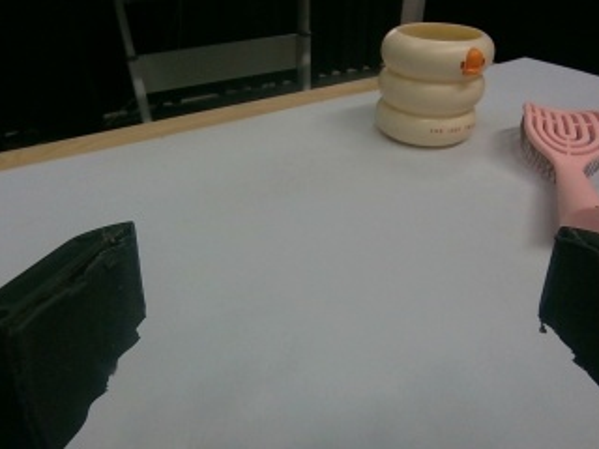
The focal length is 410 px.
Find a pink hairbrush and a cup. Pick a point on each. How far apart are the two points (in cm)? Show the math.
Pink hairbrush: pixel (569, 141), depth ≈ 35.0 cm
Cup: pixel (437, 53), depth ≈ 34.9 cm
Gap across the image ≈ 13.8 cm
Depth gap = 35.0 − 34.9 = 0.1 cm
Distance = √(gap across the image² + depth gap²) = √(13.8² + 0.1²) = 13.8 cm
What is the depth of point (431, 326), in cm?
22.7
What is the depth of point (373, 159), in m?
0.384
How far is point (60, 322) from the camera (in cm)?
6.3
